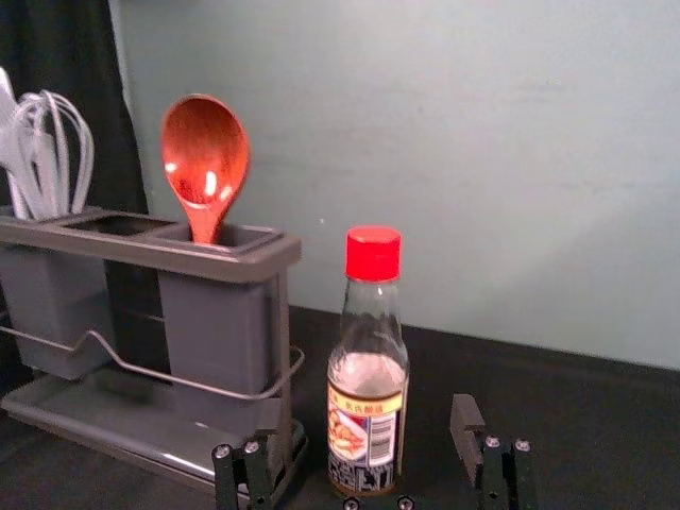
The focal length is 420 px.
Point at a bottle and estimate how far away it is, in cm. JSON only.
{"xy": [369, 358], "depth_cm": 22.4}
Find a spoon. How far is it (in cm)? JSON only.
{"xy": [204, 138], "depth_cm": 25.8}
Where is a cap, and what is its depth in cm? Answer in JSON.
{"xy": [374, 247], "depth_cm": 20.2}
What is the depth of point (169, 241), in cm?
22.0
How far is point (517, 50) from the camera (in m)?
0.635
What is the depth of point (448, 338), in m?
0.464
